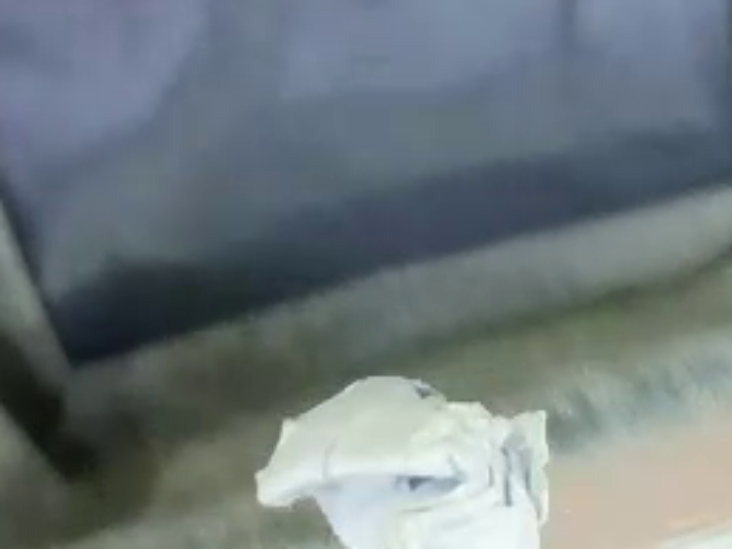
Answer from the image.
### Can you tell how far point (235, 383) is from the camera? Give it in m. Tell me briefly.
The estimated depth of point (235, 383) from the camera is 0.281 m.

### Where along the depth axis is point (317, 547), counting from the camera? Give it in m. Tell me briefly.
Measured from the camera, point (317, 547) is 0.224 m away.

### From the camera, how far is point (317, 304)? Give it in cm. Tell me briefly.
Relative to the camera, point (317, 304) sits at a depth of 28.5 cm.

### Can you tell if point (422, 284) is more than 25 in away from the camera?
No

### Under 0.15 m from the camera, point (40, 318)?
No

